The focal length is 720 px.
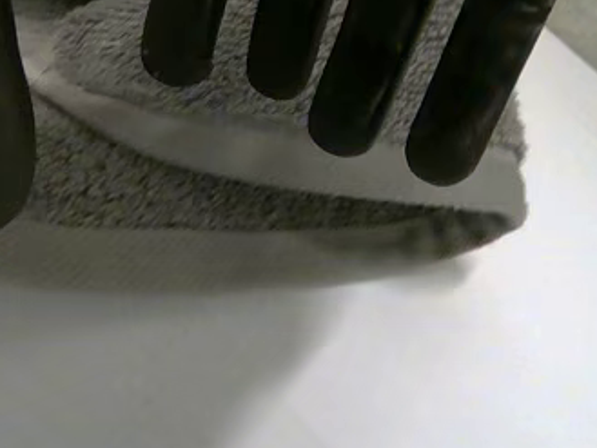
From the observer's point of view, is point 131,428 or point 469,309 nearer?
point 131,428

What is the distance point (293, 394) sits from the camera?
183 mm

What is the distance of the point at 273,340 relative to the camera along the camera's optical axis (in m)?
0.191

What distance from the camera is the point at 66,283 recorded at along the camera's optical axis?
0.165 meters

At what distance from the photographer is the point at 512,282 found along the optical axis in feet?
0.922

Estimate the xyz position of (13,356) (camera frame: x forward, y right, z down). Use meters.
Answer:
(0.146, -0.060, 0.028)

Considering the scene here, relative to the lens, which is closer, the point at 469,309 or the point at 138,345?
the point at 138,345

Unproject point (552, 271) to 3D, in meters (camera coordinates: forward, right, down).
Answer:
(0.306, 0.103, 0.019)

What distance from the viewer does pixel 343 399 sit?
0.629ft

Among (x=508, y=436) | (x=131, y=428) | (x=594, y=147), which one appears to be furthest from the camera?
(x=594, y=147)

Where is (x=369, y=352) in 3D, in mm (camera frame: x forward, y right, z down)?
(208, 20, 36)

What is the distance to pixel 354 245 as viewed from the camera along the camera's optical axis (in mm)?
235

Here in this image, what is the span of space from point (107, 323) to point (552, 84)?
438 millimetres

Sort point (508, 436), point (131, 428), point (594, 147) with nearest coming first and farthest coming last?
1. point (131, 428)
2. point (508, 436)
3. point (594, 147)

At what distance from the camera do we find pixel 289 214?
221mm

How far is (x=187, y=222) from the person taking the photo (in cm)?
20.0

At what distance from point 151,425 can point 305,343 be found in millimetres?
55

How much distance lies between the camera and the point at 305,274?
21.3cm

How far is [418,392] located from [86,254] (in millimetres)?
102

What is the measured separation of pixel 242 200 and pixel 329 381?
0.057m

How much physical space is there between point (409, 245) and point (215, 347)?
9.8 cm

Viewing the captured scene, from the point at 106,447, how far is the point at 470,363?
127mm
